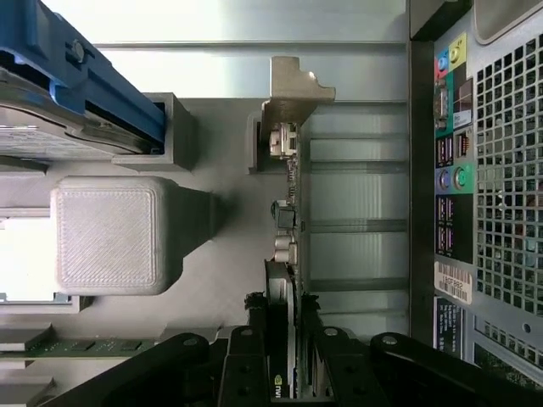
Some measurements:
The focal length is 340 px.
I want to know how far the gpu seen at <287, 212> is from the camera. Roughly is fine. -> 15 centimeters
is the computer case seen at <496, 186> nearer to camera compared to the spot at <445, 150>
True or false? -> true
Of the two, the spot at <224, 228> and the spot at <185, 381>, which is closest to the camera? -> the spot at <185, 381>
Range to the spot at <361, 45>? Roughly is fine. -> 22 centimeters
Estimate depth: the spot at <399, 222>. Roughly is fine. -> 22 centimeters
